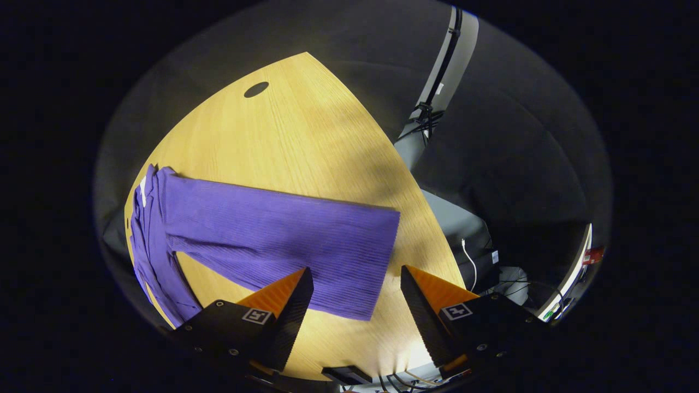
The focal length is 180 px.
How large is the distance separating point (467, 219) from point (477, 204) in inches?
7.35

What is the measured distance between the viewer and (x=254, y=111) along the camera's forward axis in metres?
0.220

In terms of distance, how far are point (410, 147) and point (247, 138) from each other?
0.888 meters

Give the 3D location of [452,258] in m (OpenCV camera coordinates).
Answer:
(0.104, 0.066, 0.150)

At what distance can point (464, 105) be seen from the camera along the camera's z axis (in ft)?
1.153

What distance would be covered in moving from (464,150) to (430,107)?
0.749ft

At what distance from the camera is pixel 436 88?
0.428 meters

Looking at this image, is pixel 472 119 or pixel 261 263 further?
pixel 472 119

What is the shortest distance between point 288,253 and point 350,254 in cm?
6.2

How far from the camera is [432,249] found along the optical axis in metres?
0.154

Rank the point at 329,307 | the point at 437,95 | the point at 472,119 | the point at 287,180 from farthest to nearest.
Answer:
the point at 437,95, the point at 472,119, the point at 287,180, the point at 329,307

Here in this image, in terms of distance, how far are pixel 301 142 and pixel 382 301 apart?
0.720 ft

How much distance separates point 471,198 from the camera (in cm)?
71.2

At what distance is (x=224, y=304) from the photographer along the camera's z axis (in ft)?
0.207

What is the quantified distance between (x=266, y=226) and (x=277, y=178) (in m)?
0.062

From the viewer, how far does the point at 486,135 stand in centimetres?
37.7

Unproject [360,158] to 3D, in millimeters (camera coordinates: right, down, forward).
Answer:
(10, -53, 183)

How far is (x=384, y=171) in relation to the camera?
17.7 centimetres

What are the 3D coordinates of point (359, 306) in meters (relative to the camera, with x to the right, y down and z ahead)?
(0.008, 0.115, 0.143)

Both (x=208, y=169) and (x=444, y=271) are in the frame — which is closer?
(x=444, y=271)

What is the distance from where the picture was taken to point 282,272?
15.7 centimetres

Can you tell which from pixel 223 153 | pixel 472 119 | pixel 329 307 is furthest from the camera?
pixel 472 119

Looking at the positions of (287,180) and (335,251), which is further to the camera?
(287,180)
